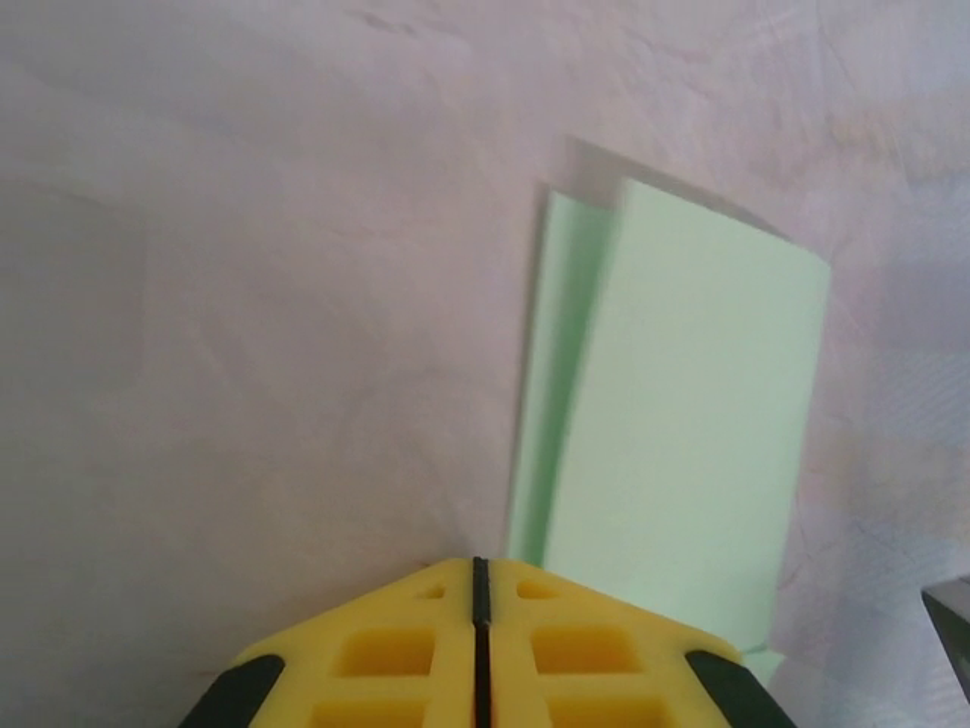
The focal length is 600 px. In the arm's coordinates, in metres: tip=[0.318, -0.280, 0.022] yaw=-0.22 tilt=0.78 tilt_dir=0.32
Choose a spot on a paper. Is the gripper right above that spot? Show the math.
Paper: at (682, 411)
Spot straight below the gripper: (467, 584)
Error right in the image ~ 0.058 m
Error up in the image ~ 0.021 m
Image right, in the arm's axes = (cos(yaw), sin(yaw)) = (cos(-0.22), sin(-0.22)) = (0.976, -0.218)
Image up, in the arm's axes = (-sin(yaw), cos(yaw)) = (0.218, 0.976)
Move = error right * image right + error up * image up = 0.058 * (0.976, -0.218) + 0.021 * (0.218, 0.976) = (0.061, 0.008) m
New position = tip + move = (0.318, -0.280) + (0.061, 0.008) = (0.379, -0.272) m
Distance to move = sqrt(0.061**2 + 0.008**2) = 0.062 m
Lined up (within 0.02 m)? 0.062 >= 0.02, so no
